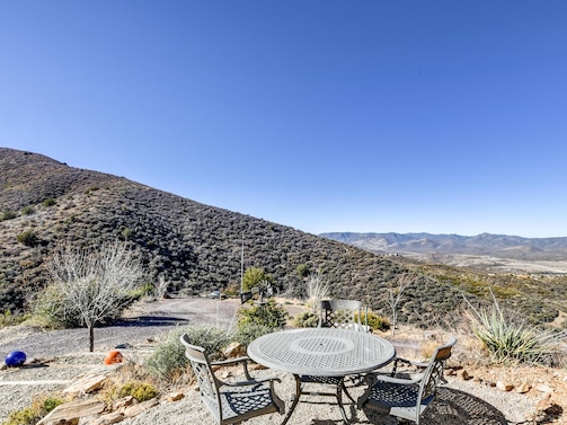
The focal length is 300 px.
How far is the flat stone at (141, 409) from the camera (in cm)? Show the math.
Edges: (123, 413), (159, 401)
Physical size ≈ 41.4 cm
Size in pixels = sqrt((159 - 123)^2 + (413 - 401)^2) = 38 px
Distance from the camera = focal length * physical size / size in pixels = 300 * 41.4 / 38 = 326.8 cm
